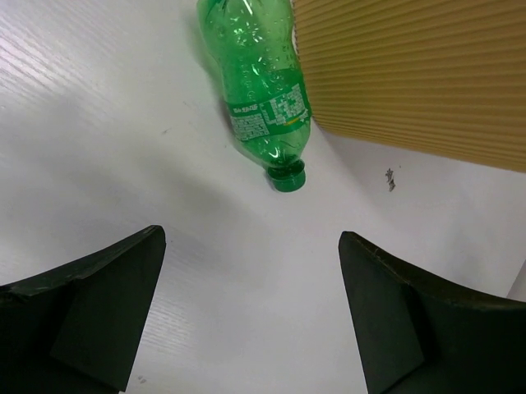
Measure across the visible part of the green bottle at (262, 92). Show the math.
True size ≈ 5.7 cm
Opposite edges: (224, 99), (304, 85)
Apparent size = √((304 - 224)² + (99 - 85)²) = 81 px
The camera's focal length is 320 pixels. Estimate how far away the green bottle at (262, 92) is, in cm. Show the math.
Depth = focal length × true size / apparent size = 320 × 5.7 / 81 = 22.5 cm
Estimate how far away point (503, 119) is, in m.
0.164
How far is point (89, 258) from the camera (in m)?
0.103
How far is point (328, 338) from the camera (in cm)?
39.7
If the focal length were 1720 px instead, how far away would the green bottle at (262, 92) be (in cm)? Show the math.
Depth = focal length × true size / apparent size = 1720 × 5.7 / 81 = 121.0 cm
